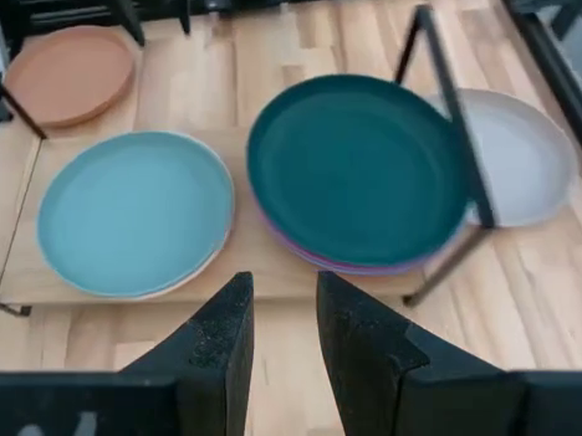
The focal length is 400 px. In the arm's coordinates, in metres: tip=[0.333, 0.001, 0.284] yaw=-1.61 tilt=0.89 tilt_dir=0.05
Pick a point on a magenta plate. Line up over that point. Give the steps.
Magenta plate: pixel (318, 260)
Going straight down, the gripper lands at: (297, 403)
Error right in the picture ≈ 0.023 m
Error up in the picture ≈ 0.098 m
Picture right, in the arm's axes = (cos(yaw), sin(yaw)) = (cos(-1.61), sin(-1.61)) = (-0.039, -0.999)
Picture up, in the arm's axes = (-sin(yaw), cos(yaw)) = (0.999, -0.039)
Move = error right · picture right + error up · picture up = 0.023 · (-0.039, -0.999) + 0.098 · (0.999, -0.039) = (0.097, -0.027) m
Target = tip + move = (0.333, 0.001) + (0.097, -0.027) = (0.430, -0.026) m
Length of the move = √(0.097² + (-0.027)²) = 0.101 m
Lined up already (within 0.02 m)? 0.101 ≥ 0.02, so no
